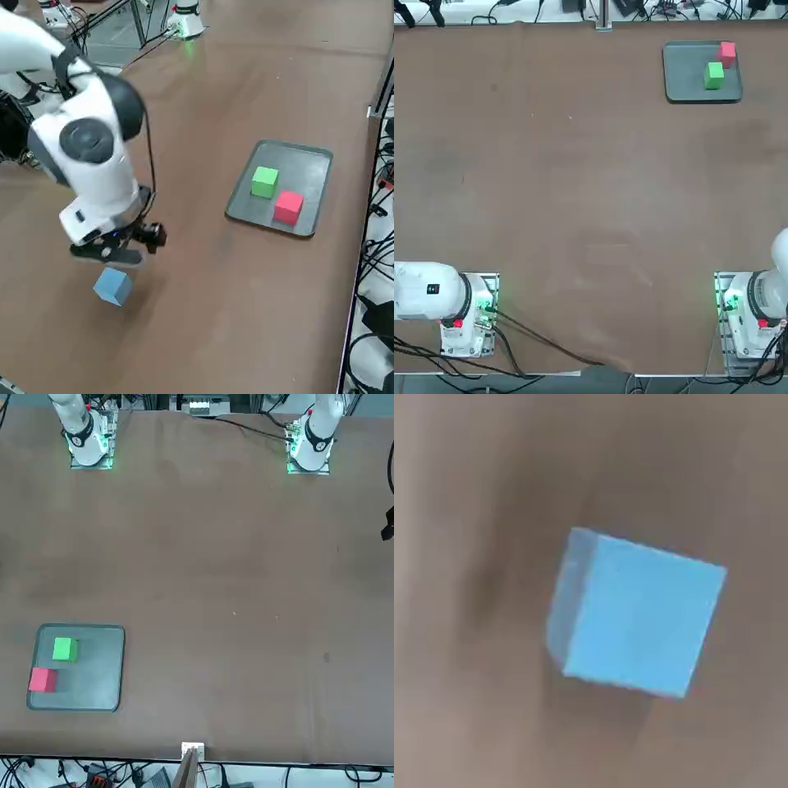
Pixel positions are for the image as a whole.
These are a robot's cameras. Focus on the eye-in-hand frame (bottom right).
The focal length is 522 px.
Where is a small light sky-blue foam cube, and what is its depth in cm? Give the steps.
Position in the image: (635, 610)
Endpoints: (612, 685), (650, 546)
Apparent size = sqrt((650 - 612)^2 + (685 - 546)^2) = 144 px
Actual size ≈ 6.1 cm
Depth = focal length * actual size / apparent size = 522 * 6.1 / 144 = 22.1 cm
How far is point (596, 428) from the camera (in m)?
0.25
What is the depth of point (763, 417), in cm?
26.1
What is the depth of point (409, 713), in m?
0.28
